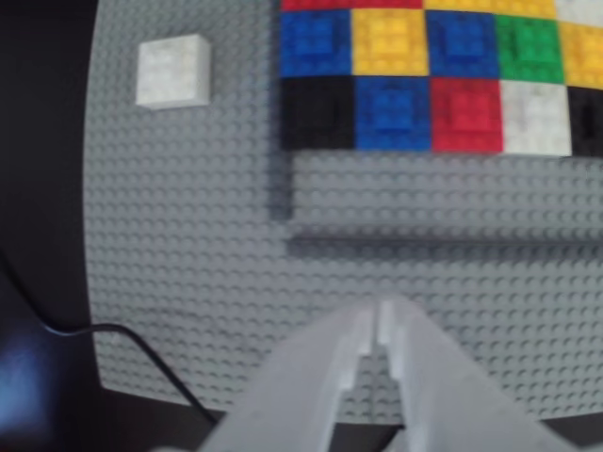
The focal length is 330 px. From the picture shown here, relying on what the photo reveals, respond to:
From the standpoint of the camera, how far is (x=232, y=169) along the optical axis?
0.517ft

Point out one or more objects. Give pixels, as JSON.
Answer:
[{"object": "multicoloured brick grid", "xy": [443, 75]}, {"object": "small white brick cube", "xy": [171, 72]}]

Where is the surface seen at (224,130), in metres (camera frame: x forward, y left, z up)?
(0.157, 0.024, 0.056)

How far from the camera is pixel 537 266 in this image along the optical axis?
0.143 metres

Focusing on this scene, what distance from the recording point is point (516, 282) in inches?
5.68

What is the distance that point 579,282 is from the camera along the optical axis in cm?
14.2

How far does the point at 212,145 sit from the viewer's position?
15.8cm

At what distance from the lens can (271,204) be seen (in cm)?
15.6

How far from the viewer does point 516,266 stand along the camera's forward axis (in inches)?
5.67

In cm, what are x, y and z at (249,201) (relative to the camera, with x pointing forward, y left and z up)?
(15.7, 1.2, 2.2)

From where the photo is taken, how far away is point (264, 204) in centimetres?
15.6
